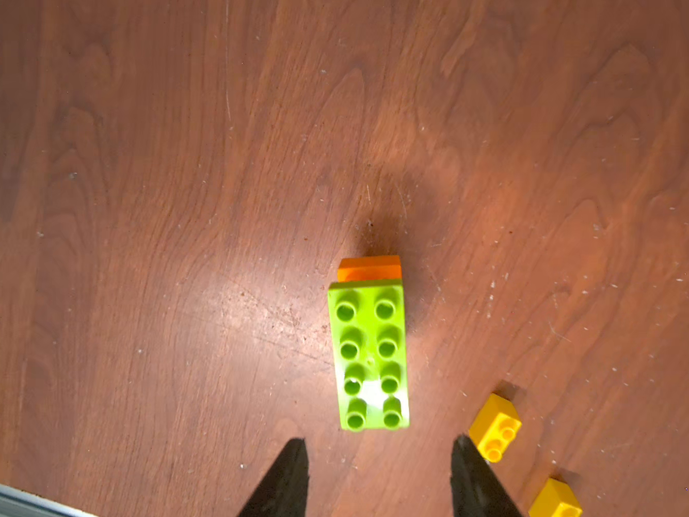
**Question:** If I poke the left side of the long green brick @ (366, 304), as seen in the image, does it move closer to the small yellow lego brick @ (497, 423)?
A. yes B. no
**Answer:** A

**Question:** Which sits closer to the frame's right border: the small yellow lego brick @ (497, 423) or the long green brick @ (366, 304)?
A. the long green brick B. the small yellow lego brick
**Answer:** B

